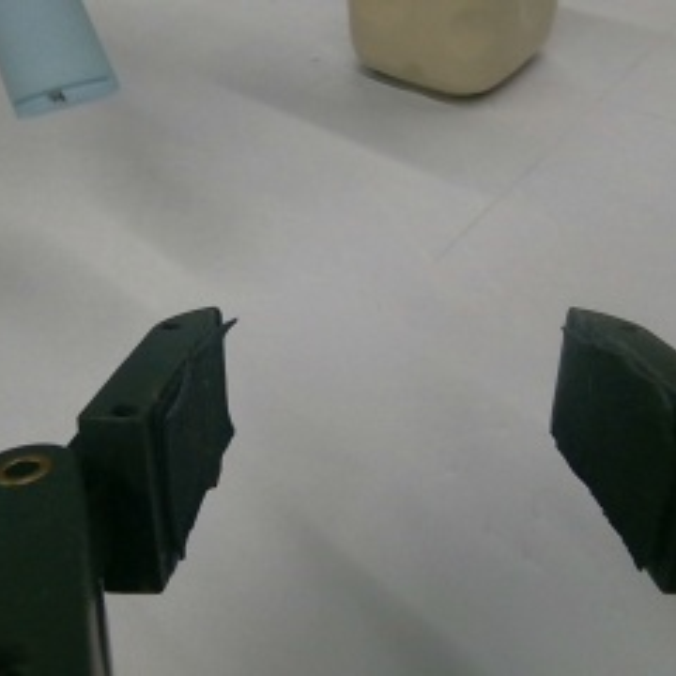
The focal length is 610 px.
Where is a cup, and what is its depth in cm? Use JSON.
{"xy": [452, 35], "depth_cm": 25.4}
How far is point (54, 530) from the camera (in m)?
0.059
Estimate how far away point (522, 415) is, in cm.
17.2
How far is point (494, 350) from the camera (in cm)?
18.7
